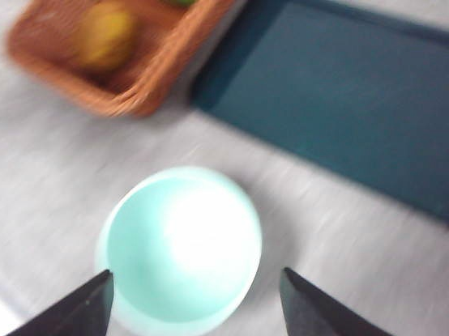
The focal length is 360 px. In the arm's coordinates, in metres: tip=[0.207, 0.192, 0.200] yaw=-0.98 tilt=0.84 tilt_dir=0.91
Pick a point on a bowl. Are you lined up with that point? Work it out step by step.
Bowl: at (179, 252)
Where the gripper would land if lowered straight down: (272, 323)
Gap right in the image ≈ -0.075 m
Gap up in the image ≈ 0.059 m
Image right, in the arm's axes = (cos(yaw), sin(yaw)) = (cos(-0.98), sin(-0.98)) = (0.557, -0.830)
Image up, in the arm's axes = (-sin(yaw), cos(yaw)) = (0.830, 0.557)
Move = gap right × image right + gap up × image up = -0.075 × (0.557, -0.830) + 0.059 × (0.830, 0.557) = (0.007, 0.095) m
New position = tip + move = (0.207, 0.192) + (0.007, 0.095) = (0.214, 0.287) m
Length of the move = √(0.007² + 0.095²) = 0.095 m
Lined up (within 0.02 m)? 0.095 ≥ 0.02, so no
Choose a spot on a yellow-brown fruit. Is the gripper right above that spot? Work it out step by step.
Yellow-brown fruit: at (102, 36)
Where the gripper would land if lowered straight down: (272, 323)
Gap right in the image ≈ -0.134 m
Gap up in the image ≈ 0.260 m
Image right, in the arm's axes = (cos(yaw), sin(yaw)) = (cos(-0.98), sin(-0.98)) = (0.557, -0.830)
Image up, in the arm's axes = (-sin(yaw), cos(yaw)) = (0.830, 0.557)
Move = gap right × image right + gap up × image up = -0.134 × (0.557, -0.830) + 0.260 × (0.830, 0.557) = (0.141, 0.256) m
New position = tip + move = (0.207, 0.192) + (0.141, 0.256) = (0.348, 0.448) m
Length of the move = √(0.141² + 0.256²) = 0.292 m
Lined up (within 0.02 m)? 0.292 ≥ 0.02, so no
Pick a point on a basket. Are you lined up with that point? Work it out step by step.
Basket: at (143, 87)
Where the gripper would land if lowered straight down: (272, 323)
Gap right in the image ≈ -0.085 m
Gap up in the image ≈ 0.184 m
Image right, in the arm's axes = (cos(yaw), sin(yaw)) = (cos(-0.98), sin(-0.98)) = (0.557, -0.830)
Image up, in the arm's axes = (-sin(yaw), cos(yaw)) = (0.830, 0.557)
Move = gap right × image right + gap up × image up = -0.085 × (0.557, -0.830) + 0.184 × (0.830, 0.557) = (0.105, 0.173) m
New position = tip + move = (0.207, 0.192) + (0.105, 0.173) = (0.312, 0.365) m
Length of the move = √(0.105² + 0.173²) = 0.202 m
Lined up (within 0.02 m)? 0.202 ≥ 0.02, so no
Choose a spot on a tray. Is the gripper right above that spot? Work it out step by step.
Tray: at (335, 90)
Where the gripper would land if lowered straight down: (272, 323)
Gap right in the image ≈ 0.070 m
Gap up in the image ≈ 0.191 m
Image right, in the arm's axes = (cos(yaw), sin(yaw)) = (cos(-0.98), sin(-0.98)) = (0.557, -0.830)
Image up, in the arm's axes = (-sin(yaw), cos(yaw)) = (0.830, 0.557)
Move = gap right × image right + gap up × image up = 0.070 × (0.557, -0.830) + 0.191 × (0.830, 0.557) = (0.198, 0.048) m
New position = tip + move = (0.207, 0.192) + (0.198, 0.048) = (0.405, 0.240) m
Length of the move = √(0.198² + 0.048²) = 0.204 m
Lined up (within 0.02 m)? 0.204 ≥ 0.02, so no
